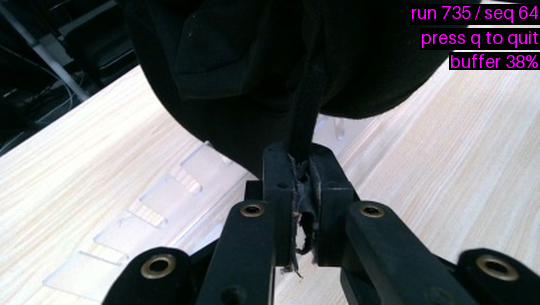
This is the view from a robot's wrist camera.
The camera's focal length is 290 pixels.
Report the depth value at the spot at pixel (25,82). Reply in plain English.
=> Maybe 153.3 centimetres.
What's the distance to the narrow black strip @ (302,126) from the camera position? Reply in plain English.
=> 9.5 centimetres or so.
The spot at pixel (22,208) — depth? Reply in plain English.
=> Depth: 32.8 centimetres.
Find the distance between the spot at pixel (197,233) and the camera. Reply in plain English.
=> Around 26.0 centimetres.
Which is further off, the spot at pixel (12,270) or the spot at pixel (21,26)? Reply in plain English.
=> the spot at pixel (21,26)
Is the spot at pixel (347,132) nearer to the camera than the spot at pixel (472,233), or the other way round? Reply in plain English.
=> The spot at pixel (472,233) is closer.
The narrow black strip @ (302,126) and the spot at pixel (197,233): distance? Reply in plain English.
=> Looks like 19.9 centimetres.
